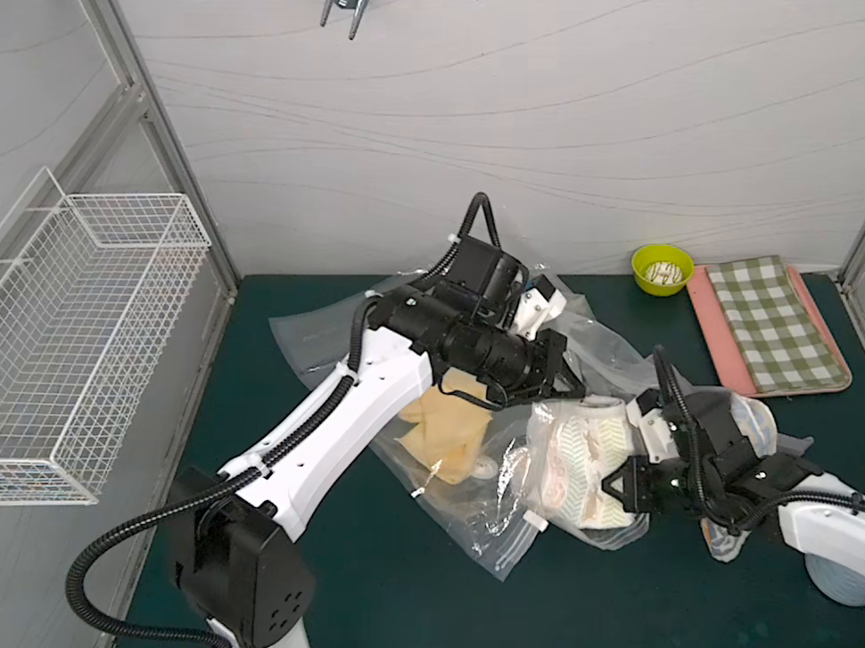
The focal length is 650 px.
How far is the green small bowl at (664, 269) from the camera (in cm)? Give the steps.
Edges: (631, 269), (697, 269)
Real size ≈ 12.0 cm
Apparent size = 697 - 631 = 66 px
Distance from the camera = focal length * real size / apparent size = 650 * 12.0 / 66 = 118.2 cm
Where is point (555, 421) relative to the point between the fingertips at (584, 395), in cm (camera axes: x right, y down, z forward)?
-3.7, 2.5, -4.0
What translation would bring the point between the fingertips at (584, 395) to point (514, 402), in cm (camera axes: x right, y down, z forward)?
-8.2, 0.4, -4.2
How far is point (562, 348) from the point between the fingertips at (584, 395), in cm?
9.6
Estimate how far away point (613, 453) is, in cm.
82.6
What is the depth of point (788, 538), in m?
0.595
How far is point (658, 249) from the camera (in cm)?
123.1
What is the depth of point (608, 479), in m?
0.843
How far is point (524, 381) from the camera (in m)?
0.687
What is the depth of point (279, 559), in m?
0.443
